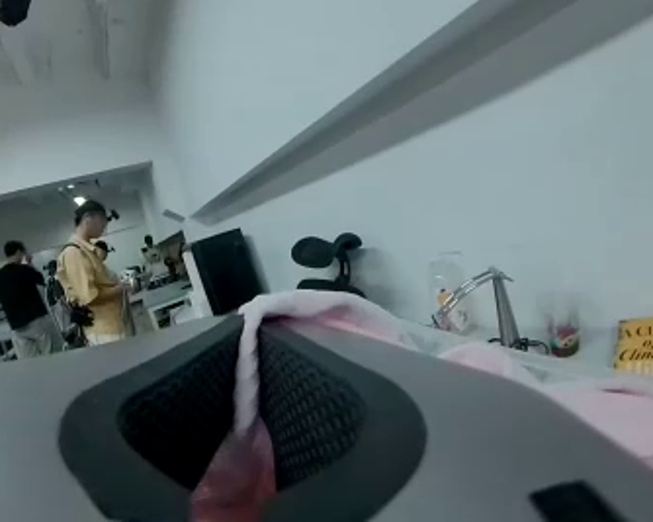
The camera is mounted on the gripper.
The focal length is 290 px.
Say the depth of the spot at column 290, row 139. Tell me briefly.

Close to 39.4 inches.

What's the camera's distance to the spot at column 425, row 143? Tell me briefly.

Depth: 31.4 inches.

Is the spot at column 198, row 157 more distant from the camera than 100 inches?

no

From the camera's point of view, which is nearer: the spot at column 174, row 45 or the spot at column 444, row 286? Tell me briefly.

The spot at column 444, row 286.

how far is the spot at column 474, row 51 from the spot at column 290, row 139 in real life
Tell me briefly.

About 25.8 inches.

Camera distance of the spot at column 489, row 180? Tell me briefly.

Depth: 28.0 inches.

